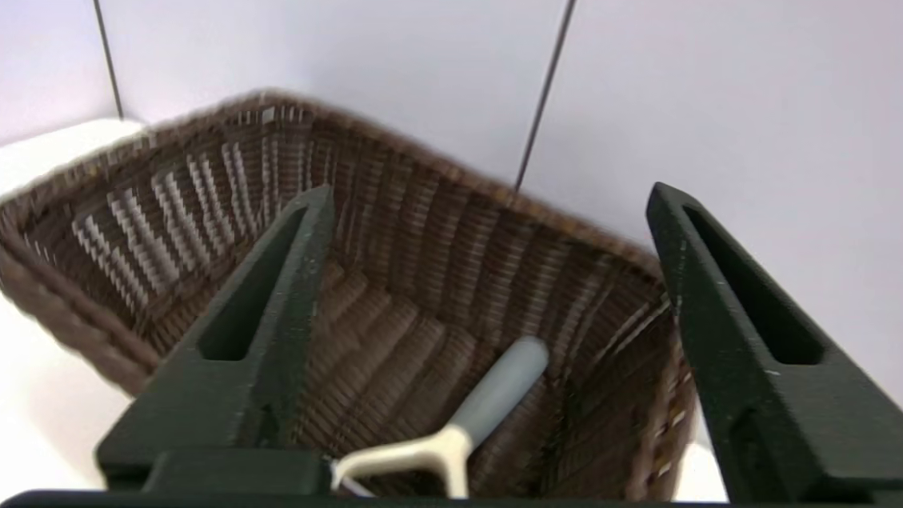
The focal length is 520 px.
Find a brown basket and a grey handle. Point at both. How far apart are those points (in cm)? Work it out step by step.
Brown basket: pixel (465, 270), depth ≈ 34.2 cm
Grey handle: pixel (519, 366), depth ≈ 32.4 cm
Difference across the image ≈ 6.7 cm
Depth difference = 34.2 - 32.4 = 1.8 cm
Total distance = sqrt(difference across the image^2 + depth difference^2) = sqrt(6.7^2 + 1.8^2) = 6.9 cm
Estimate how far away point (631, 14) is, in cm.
23.6
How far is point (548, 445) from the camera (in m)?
0.302
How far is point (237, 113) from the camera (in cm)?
34.8
